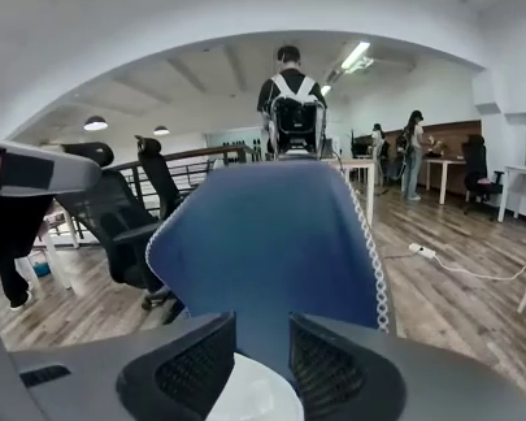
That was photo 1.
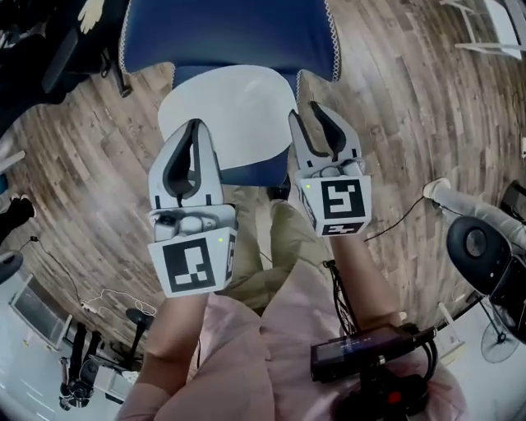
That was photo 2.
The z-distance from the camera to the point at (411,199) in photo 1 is 109.0 inches.
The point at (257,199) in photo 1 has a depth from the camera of 10.8 inches.
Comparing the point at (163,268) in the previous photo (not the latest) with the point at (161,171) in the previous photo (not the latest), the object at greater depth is the point at (161,171) in the previous photo (not the latest).
